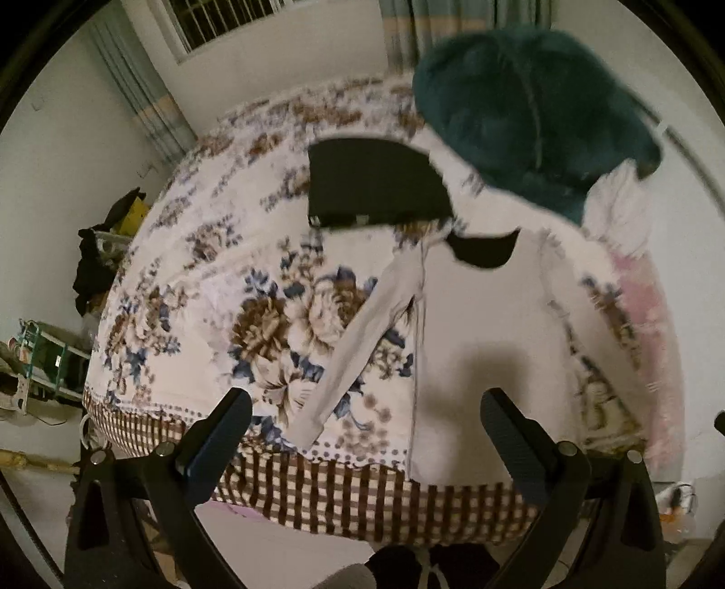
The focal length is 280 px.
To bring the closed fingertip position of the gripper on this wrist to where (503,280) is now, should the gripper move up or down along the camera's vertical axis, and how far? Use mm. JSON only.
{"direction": "up", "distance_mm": 85}

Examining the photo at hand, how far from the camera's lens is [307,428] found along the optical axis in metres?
0.46

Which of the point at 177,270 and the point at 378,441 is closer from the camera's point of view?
the point at 378,441

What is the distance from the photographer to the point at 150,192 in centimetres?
149.9

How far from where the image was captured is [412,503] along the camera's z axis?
0.37 m

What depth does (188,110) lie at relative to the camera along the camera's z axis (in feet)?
4.34

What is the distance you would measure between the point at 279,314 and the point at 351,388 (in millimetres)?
224

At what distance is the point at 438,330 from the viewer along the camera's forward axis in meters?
0.51

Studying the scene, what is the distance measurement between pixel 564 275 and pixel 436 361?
0.36 m

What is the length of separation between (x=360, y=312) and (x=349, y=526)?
0.40 m

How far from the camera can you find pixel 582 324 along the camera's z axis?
44.7 centimetres

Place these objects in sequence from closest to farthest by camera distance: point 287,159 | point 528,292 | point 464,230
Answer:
point 528,292 → point 464,230 → point 287,159

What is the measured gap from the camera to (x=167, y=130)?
1277mm

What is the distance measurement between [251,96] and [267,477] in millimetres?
1997

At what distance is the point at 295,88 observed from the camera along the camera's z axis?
1204mm

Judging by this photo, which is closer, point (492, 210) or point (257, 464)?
point (257, 464)

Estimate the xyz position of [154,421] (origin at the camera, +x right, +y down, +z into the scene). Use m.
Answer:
(-0.514, 0.280, 0.483)

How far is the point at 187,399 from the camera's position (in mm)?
502

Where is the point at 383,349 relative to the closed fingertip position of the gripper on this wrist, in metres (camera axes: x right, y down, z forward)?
(0.028, 0.049, 0.388)

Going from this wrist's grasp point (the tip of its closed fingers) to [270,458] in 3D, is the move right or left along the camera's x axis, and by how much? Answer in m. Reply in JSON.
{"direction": "left", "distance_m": 0.178}

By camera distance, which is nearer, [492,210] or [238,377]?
[238,377]

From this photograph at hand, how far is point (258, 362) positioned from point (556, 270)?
2.199 feet

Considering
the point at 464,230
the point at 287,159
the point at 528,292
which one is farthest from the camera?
the point at 287,159

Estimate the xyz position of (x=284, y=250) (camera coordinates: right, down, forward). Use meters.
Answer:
(-0.206, -0.132, 0.655)

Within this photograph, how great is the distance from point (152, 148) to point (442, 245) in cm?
217.7

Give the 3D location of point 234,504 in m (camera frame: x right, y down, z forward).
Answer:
(-0.264, 0.392, 0.398)

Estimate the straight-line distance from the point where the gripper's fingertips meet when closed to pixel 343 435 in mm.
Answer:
370
